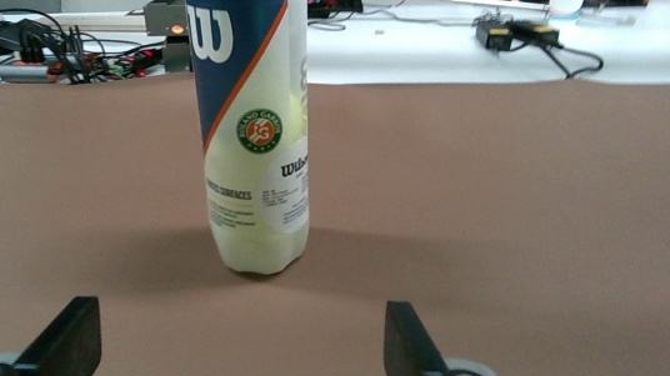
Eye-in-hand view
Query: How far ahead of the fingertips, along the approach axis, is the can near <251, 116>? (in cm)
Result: 13.5
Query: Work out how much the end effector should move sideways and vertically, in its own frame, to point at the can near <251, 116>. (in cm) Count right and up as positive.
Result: (-0.3, 6.8)
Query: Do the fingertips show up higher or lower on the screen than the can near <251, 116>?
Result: lower
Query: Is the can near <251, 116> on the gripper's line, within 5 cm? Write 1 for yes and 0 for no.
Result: 0
